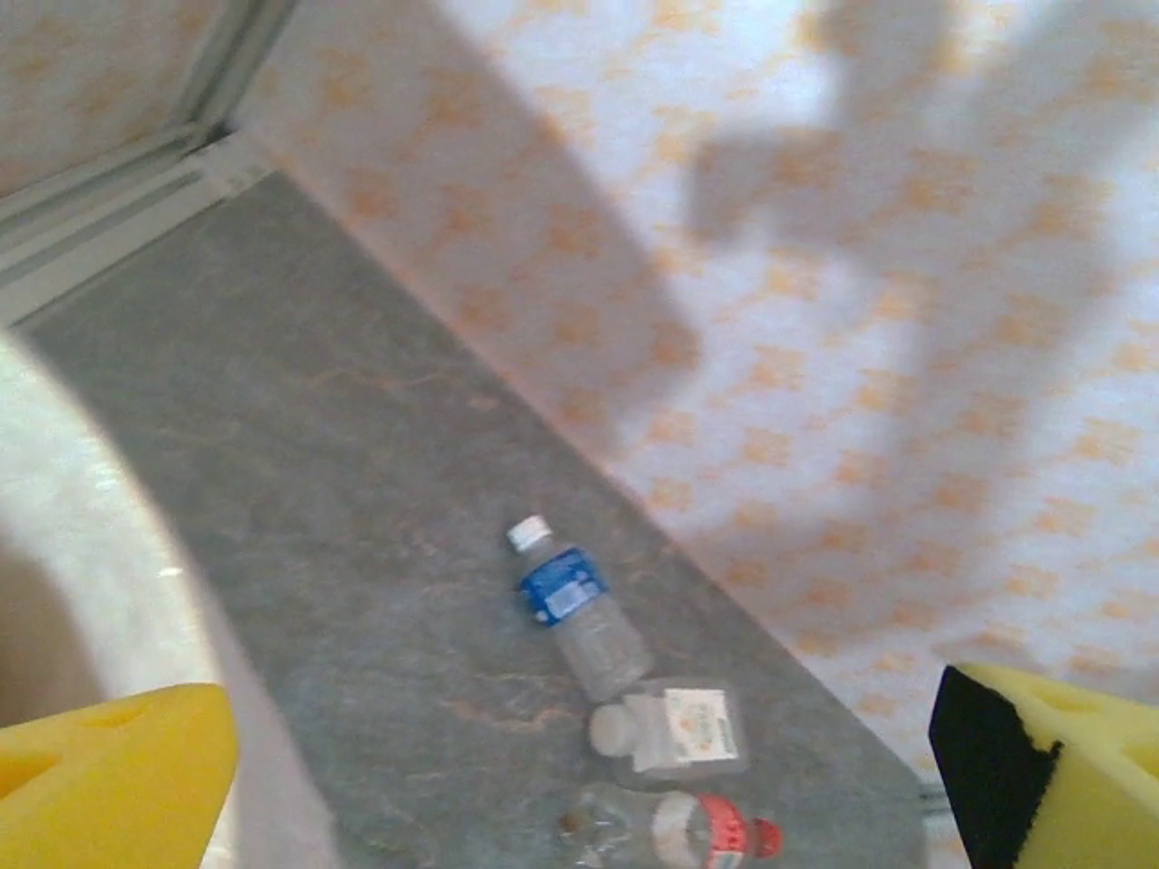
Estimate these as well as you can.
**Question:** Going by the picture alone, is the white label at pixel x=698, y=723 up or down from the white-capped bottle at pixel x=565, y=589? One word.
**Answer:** Down

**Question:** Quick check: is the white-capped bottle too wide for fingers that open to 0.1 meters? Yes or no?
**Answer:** No

